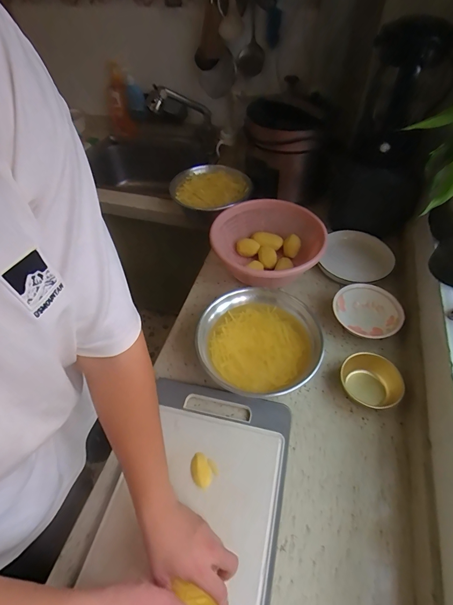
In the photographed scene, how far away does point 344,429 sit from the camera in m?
0.615

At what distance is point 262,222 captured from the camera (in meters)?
0.919

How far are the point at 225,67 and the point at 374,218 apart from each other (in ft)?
2.321

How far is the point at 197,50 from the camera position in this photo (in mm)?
1059

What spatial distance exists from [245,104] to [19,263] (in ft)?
3.537

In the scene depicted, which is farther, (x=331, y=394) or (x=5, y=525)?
(x=331, y=394)

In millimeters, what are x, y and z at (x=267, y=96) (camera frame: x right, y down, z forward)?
(131, -666, 1045)

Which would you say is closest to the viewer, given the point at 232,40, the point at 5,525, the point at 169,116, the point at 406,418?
the point at 5,525

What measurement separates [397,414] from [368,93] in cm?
73.3

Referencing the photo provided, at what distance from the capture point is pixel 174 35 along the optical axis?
3.500ft

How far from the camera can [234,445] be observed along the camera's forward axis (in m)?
0.598

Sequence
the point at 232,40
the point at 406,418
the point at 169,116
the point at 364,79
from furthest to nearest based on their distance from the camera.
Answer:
the point at 169,116 → the point at 232,40 → the point at 364,79 → the point at 406,418

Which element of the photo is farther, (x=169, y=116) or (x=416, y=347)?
(x=169, y=116)

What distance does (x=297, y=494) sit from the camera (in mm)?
548

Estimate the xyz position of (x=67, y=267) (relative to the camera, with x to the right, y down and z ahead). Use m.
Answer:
(-0.137, -0.030, 0.277)

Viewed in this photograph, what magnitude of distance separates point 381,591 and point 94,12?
1.735 meters

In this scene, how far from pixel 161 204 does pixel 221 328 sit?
550 millimetres

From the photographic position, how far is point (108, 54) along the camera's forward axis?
46.89 inches

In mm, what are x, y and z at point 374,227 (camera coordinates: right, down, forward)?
(519, -264, 1130)

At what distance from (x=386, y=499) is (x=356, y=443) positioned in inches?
3.68

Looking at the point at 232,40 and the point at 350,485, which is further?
the point at 232,40

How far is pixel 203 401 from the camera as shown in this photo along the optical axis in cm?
65.4

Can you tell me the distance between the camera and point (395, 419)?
626 mm
